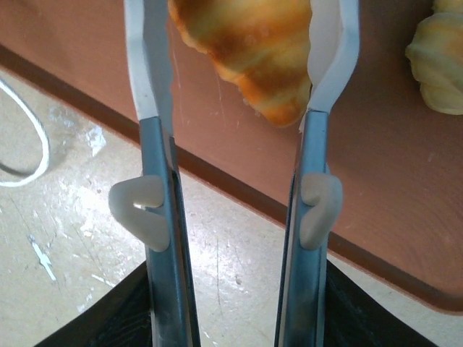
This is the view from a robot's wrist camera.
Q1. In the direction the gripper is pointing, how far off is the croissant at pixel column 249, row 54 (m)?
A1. The croissant at pixel column 249, row 54: 0.08 m.

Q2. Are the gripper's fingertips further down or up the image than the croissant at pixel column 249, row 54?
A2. In the image, the gripper's fingertips appear further down.

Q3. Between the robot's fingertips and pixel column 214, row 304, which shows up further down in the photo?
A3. In the photo, pixel column 214, row 304 appears further down.

